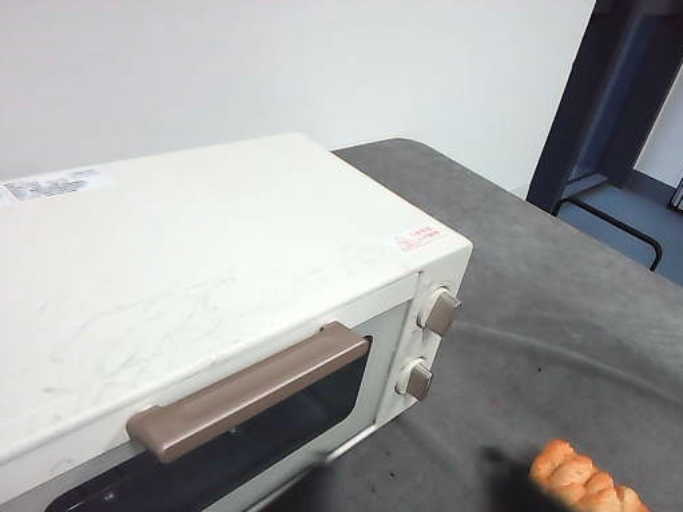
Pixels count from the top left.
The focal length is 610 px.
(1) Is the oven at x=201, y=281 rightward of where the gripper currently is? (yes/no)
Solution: no
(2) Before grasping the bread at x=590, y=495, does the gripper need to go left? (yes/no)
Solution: no
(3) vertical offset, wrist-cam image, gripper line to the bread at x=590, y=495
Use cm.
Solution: 24.8 centimeters down
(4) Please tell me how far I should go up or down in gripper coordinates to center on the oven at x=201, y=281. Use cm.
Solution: 3.0 centimeters down
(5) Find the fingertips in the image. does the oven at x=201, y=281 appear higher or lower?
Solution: higher
